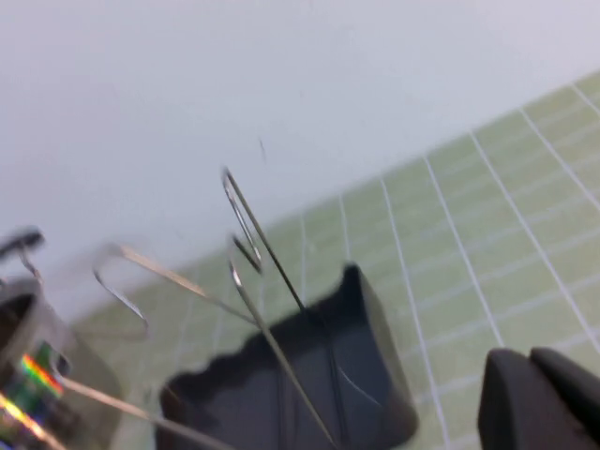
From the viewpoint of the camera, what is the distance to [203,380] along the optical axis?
50.1 cm

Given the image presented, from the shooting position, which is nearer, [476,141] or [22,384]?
[22,384]

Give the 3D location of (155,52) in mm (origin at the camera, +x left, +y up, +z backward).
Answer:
(137, 177, -550)

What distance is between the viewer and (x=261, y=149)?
2.017 feet

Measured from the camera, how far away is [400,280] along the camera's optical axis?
48.3 cm

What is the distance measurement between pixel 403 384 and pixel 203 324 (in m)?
0.254

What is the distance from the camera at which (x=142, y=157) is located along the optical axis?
24.30 inches

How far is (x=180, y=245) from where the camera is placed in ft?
2.265

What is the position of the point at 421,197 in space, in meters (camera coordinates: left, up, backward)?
(-0.121, 0.039, -0.558)

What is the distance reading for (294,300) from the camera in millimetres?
539

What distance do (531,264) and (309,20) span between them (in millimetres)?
297

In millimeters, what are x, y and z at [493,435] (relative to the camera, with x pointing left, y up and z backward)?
(-36, -37, -106)

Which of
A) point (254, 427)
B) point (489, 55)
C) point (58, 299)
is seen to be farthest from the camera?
point (58, 299)

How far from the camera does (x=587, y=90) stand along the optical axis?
54.8 centimetres

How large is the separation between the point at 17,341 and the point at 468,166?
0.429 m

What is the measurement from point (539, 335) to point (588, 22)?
0.331 metres

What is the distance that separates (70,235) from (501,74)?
0.510m

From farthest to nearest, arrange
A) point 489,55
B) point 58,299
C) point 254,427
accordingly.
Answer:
point 58,299 → point 489,55 → point 254,427

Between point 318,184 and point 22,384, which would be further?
point 318,184

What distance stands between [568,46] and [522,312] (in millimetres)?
301

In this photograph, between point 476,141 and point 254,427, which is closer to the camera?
point 254,427

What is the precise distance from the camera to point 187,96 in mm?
576

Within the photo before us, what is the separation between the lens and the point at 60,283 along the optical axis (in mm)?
726
